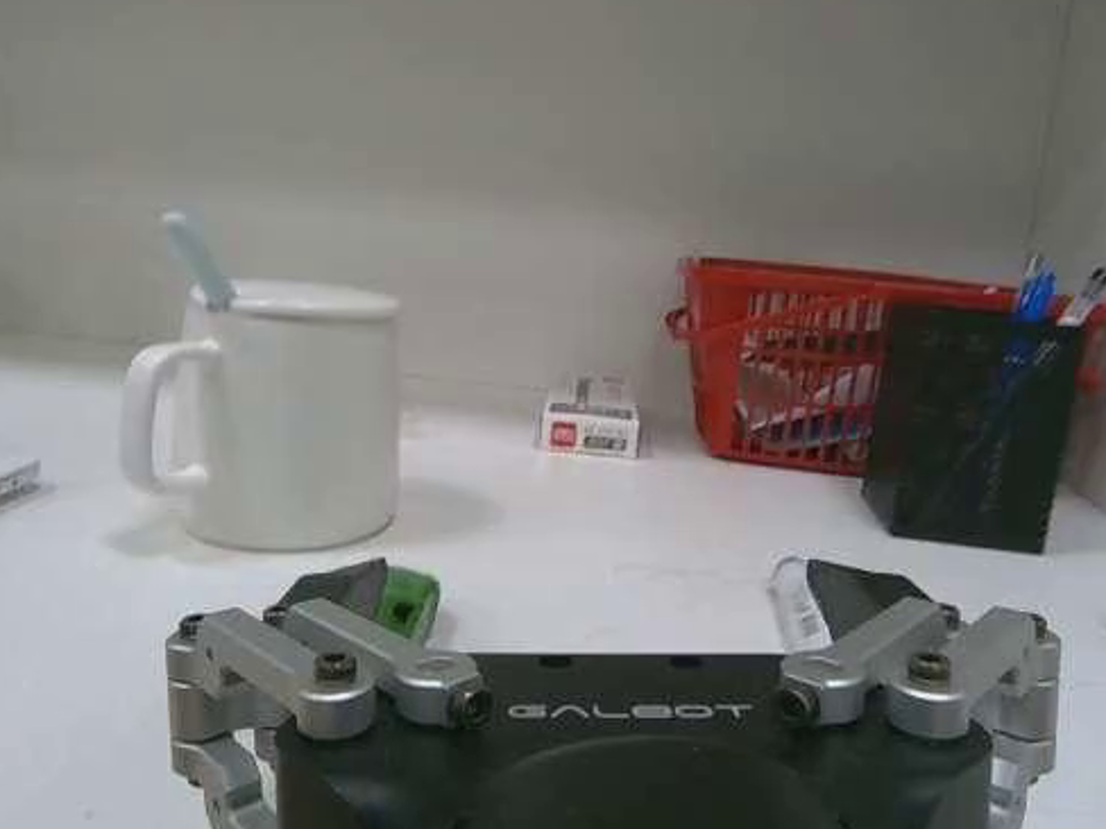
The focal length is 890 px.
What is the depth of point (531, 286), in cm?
69.2
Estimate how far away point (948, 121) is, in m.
0.638
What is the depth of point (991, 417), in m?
0.407
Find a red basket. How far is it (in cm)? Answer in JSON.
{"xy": [785, 338], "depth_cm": 50.2}
